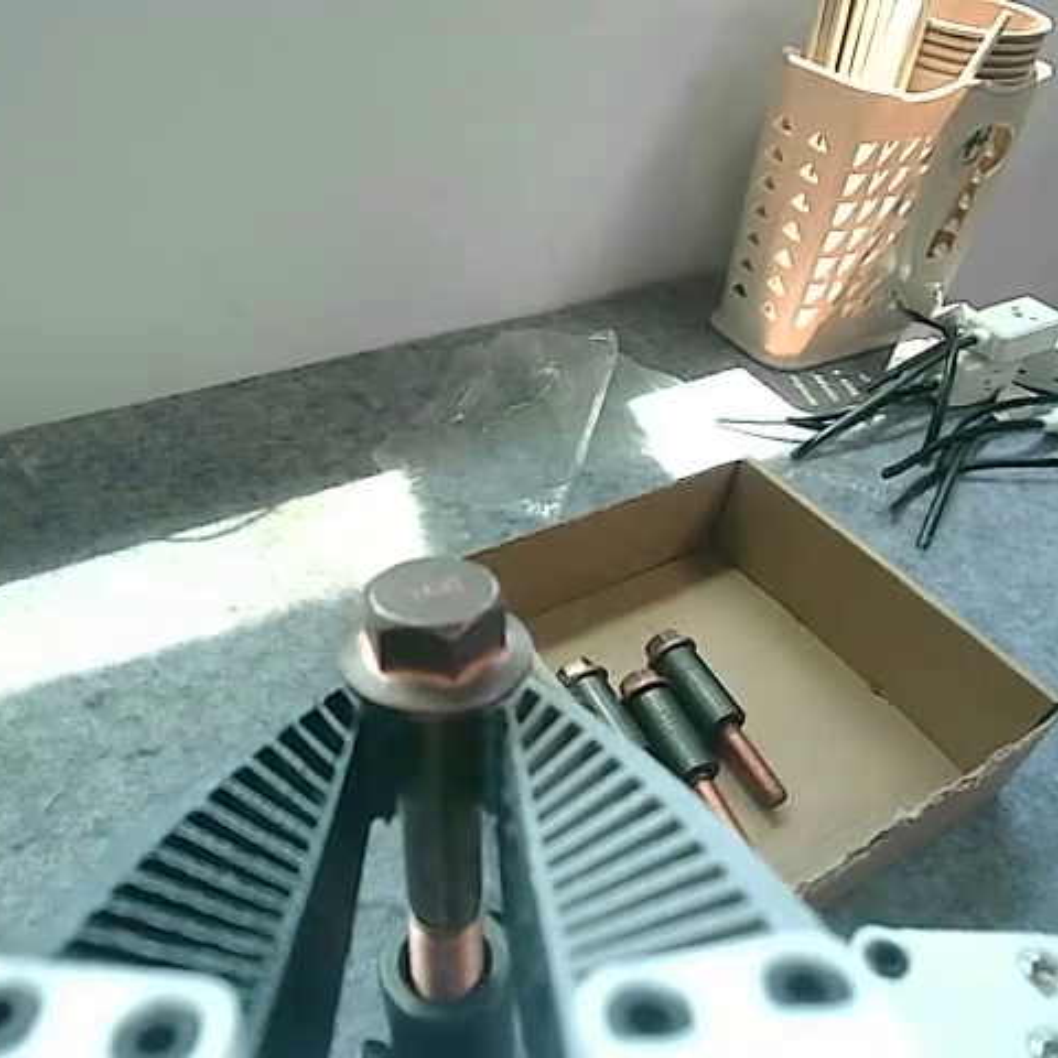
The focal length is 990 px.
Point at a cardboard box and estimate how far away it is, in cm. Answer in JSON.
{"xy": [889, 717], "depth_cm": 38.2}
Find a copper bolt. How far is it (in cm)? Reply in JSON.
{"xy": [444, 957], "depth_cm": 12.2}
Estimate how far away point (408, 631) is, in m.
0.101
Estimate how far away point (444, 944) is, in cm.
12.1
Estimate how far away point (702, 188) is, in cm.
62.0
